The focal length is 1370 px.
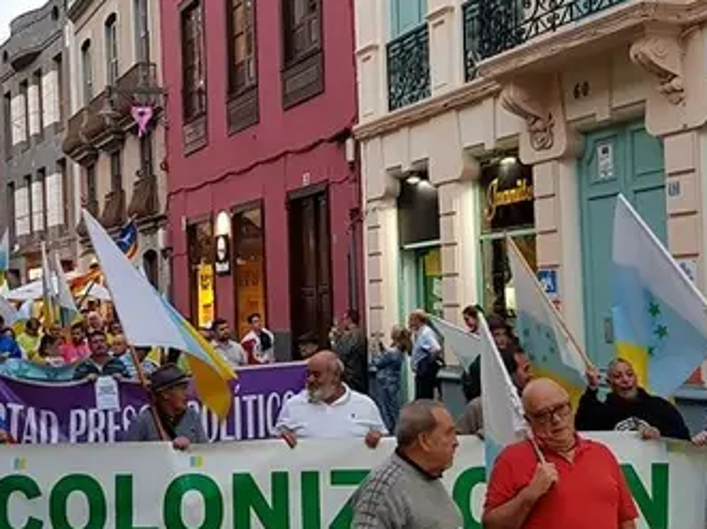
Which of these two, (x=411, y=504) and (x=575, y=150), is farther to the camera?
(x=575, y=150)

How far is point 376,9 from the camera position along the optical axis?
1864 centimetres

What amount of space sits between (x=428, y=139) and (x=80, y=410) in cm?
729

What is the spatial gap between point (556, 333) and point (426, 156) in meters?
10.4

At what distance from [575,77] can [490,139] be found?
2.06m

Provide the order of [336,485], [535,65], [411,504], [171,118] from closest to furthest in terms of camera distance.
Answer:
1. [411,504]
2. [336,485]
3. [535,65]
4. [171,118]

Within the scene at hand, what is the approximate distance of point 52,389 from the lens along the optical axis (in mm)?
11546

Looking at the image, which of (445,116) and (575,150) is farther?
(445,116)

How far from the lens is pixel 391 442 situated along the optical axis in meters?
7.34

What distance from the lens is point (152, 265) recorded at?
99.4ft

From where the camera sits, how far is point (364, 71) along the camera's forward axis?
19157mm

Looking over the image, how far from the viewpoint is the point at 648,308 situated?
7.53 m

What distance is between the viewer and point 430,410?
4.95 meters

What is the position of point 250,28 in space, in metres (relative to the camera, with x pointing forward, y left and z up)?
(24.01, 1.79, 4.11)

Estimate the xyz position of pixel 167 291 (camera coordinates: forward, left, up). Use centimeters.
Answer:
(2912, 397, -57)

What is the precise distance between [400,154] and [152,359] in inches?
176

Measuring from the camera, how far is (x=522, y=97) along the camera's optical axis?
47.8 ft

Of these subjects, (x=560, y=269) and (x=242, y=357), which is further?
(x=242, y=357)

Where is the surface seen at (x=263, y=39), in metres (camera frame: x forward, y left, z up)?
(23.16, 1.51, 3.78)

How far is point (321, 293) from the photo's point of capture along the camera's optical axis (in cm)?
2160

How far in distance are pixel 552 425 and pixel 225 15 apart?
20819 mm

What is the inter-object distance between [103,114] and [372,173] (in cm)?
1423

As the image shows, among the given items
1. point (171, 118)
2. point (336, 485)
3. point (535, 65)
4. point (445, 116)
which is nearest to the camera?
point (336, 485)
